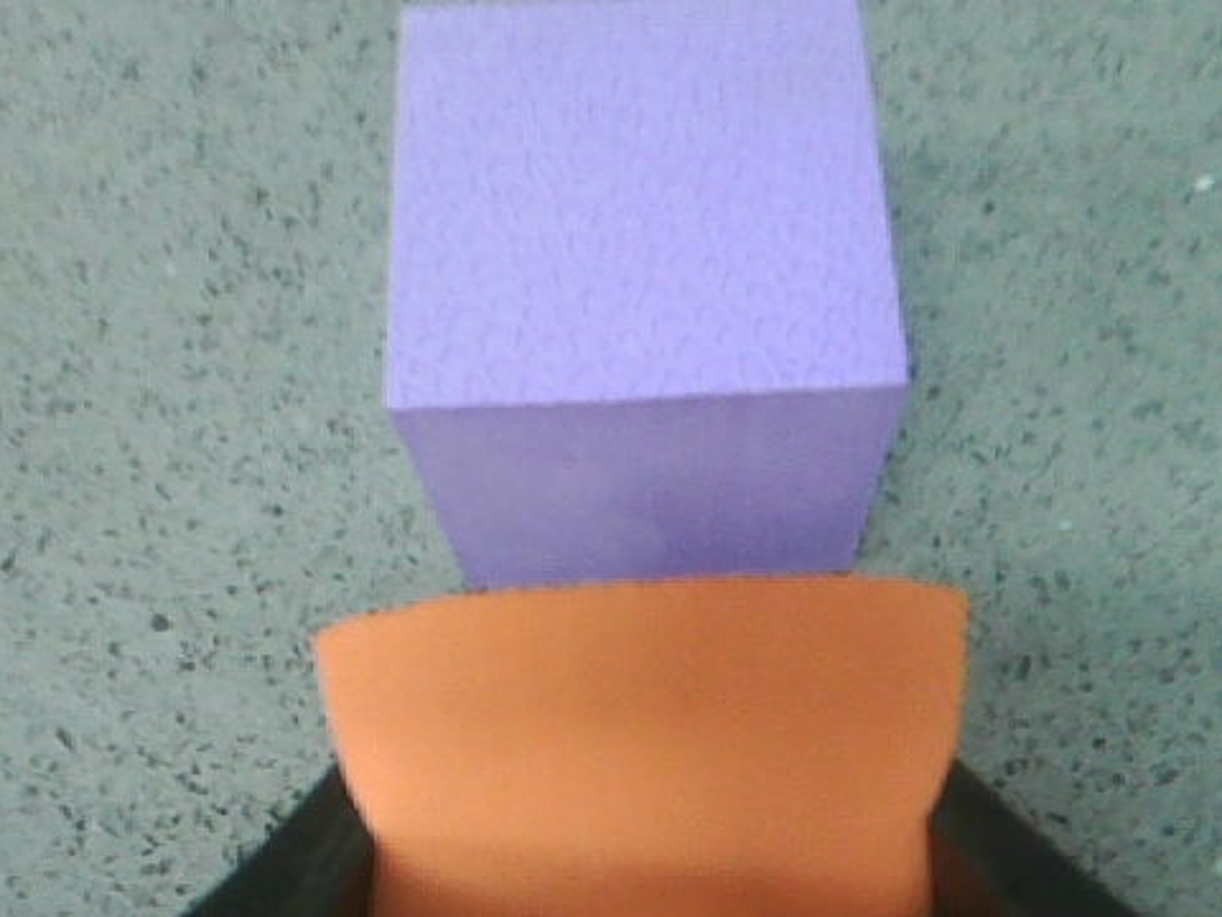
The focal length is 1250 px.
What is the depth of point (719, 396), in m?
0.14
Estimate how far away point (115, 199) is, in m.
0.23
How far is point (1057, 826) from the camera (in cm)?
17.9
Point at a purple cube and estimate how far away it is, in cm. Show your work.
Location: (647, 362)
Edges: (388, 300), (894, 275)
Size in pixels = sqrt((894 - 388)**2 + (300 - 275)**2) = 507 px
Physical size ~ 5.9 cm
Distance from the camera = focal length * physical size / size in pixels = 1250 * 5.9 / 507 = 14.5 cm
